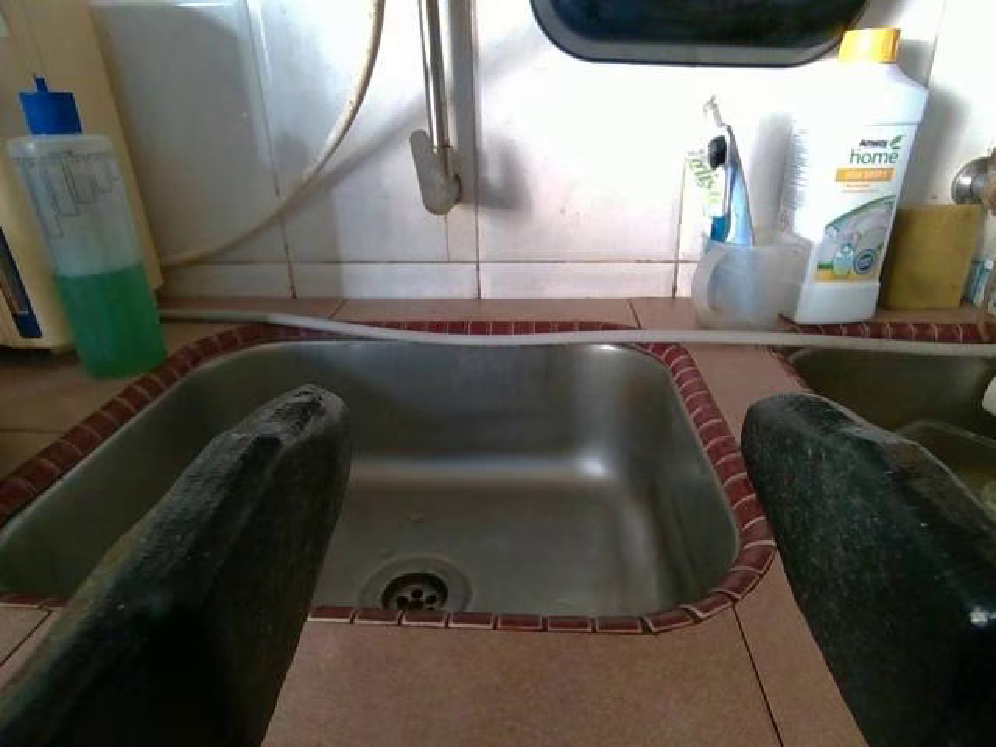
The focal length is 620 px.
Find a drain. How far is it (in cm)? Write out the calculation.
Pixel: (413, 590)
Edge pixels: (383, 591), (447, 591)
Apparent span = 447 − 383 = 64 px
Real span ≈ 5.0 cm
Depth = focal length × real span ÷ apparent span = 620 × 5.0 ÷ 64 = 48.4 cm
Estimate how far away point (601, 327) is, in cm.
53.7
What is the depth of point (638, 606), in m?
0.440
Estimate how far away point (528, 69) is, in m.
0.526
